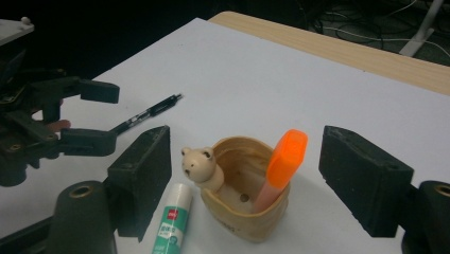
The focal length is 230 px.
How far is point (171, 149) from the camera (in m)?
0.312
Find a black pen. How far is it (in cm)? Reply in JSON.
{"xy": [149, 112], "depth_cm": 35.5}
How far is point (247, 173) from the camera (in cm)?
25.8
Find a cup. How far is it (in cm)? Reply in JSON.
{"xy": [249, 217], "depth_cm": 16.5}
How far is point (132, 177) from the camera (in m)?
0.064
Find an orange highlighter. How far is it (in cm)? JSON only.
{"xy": [281, 163], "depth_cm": 13.8}
